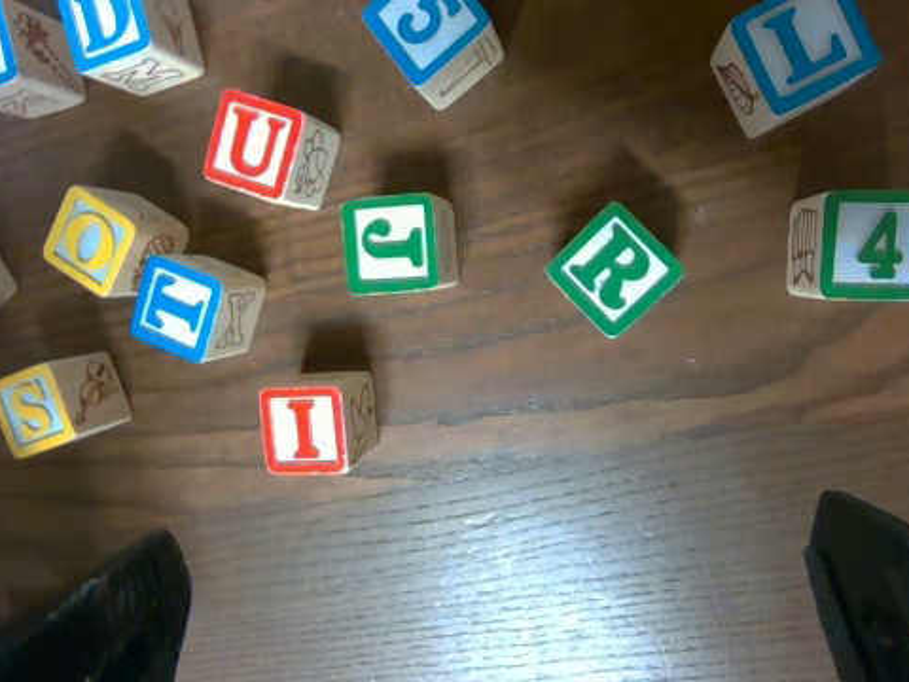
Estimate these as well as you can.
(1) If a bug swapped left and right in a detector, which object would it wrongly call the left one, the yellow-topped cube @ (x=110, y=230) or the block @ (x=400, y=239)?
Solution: The block
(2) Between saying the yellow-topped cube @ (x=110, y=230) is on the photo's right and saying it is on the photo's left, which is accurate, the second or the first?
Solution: The second
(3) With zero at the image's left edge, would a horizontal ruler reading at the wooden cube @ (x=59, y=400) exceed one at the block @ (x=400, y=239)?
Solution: No
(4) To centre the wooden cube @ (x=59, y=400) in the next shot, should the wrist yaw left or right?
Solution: Left
